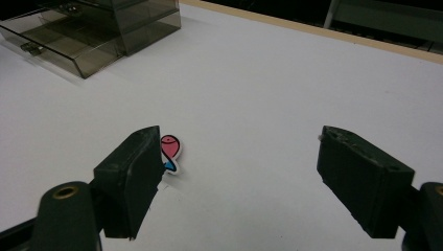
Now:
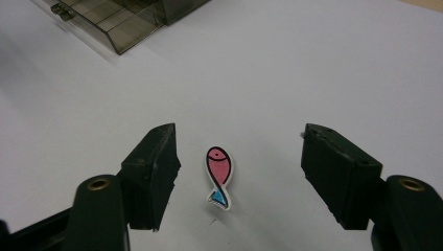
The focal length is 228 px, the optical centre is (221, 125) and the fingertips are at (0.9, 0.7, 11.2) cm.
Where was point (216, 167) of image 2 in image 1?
[167, 147]
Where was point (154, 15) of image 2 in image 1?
[115, 47]
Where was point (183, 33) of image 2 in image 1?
[141, 61]
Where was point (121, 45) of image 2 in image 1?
[86, 71]
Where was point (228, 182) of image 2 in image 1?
[177, 156]
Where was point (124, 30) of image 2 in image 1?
[89, 61]
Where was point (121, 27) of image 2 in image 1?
[86, 58]
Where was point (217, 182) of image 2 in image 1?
[168, 156]
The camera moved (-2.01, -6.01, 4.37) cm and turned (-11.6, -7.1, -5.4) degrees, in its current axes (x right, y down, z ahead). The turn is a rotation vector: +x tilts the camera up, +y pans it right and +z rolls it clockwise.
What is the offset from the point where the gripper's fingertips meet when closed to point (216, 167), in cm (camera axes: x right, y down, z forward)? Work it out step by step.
Same point in image 1: (167, 147)
Lens distortion: small
With the camera's turn undone = (167, 147) rotated by (11.6, 7.1, 5.4) degrees = (196, 97)
Disparity in y = 97 - 167 = -70 px
Pixels from centre = 97 - 125 = -28 px
Depth = (focal length × move down - pixels from centre × move ahead) / disparity = (228 × (-6.01) - (-28) × 4.37) / (-70) = (-1370.28 - (-122.36)) / (-70) = -1247.92 / (-70) = 17.8 cm
Right of the camera = (x - centre x) × depth / focal length = (216 - 221) × 17.8 / 228 = -0.4 cm
Down from the camera = (y - centre y) × depth / focal length = (167 - 125) × 17.8 / 228 = 3.3 cm
Offset = (right, down, depth) - fingertips = (-0.4, 3.3, 17.8) - (0.9, 0.7, 11.2) = (-1.3, 2.6, 6.6) cm
Between the fingers? no
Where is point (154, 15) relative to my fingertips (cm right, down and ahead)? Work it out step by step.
Same point in image 1: (115, 47)
Lens distortion: small
With the camera's turn undone = (115, 47) rotated by (11.6, 7.1, 5.4) degrees = (149, -13)
Disparity in y = -13 - 15 = -28 px
Pixels from centre = -13 - 125 = -138 px
Depth = (focal length × move down - pixels from centre × move ahead) / disparity = (228 × (-6.01) - (-138) × 4.37) / (-28) = (-1370.28 - (-603.06)) / (-28) = -767.22 / (-28) = 27.4 cm
Right of the camera = (x - centre x) × depth / focal length = (154 - 221) × 27.4 / 228 = -8.1 cm
Down from the camera = (y - centre y) × depth / focal length = (15 - 125) × 27.4 / 228 = -13.2 cm
Offset = (right, down, depth) - fingertips = (-8.1, -13.2, 27.4) - (0.9, 0.7, 11.2) = (-9.0, -13.9, 16.2) cm
Between the fingers? no
